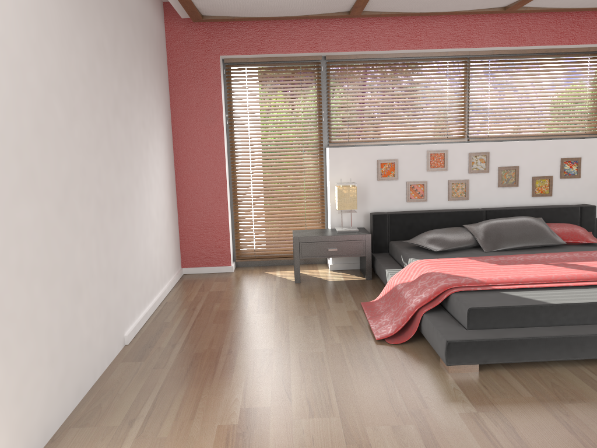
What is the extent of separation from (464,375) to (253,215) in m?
3.07

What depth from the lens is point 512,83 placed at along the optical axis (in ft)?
17.3

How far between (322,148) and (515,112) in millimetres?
2013

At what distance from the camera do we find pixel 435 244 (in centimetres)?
429

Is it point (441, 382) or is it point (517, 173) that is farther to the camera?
point (517, 173)

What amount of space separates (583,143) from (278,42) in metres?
3.10

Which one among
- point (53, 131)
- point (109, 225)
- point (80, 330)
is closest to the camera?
point (53, 131)

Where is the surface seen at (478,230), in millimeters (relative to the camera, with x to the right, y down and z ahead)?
(1546, 53, 4445)

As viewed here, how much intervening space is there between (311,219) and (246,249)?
0.74 meters

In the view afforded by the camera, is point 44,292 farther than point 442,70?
No

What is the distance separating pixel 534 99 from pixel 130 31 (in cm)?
390

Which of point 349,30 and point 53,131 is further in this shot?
point 349,30

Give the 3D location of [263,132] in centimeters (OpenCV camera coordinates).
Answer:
(-36, -92, 520)

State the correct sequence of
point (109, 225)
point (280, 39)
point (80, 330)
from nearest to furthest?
point (80, 330) → point (109, 225) → point (280, 39)

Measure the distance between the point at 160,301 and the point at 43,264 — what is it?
1991mm

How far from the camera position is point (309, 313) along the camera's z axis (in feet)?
12.5

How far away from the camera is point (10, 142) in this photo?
201cm

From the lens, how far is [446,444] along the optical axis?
2094 mm

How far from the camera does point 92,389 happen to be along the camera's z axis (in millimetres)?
2703

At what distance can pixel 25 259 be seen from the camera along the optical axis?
6.86 feet

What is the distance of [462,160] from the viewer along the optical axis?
502cm

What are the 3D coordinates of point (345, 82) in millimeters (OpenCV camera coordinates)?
(473, -1424, 5206)

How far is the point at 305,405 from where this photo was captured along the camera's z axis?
246 cm
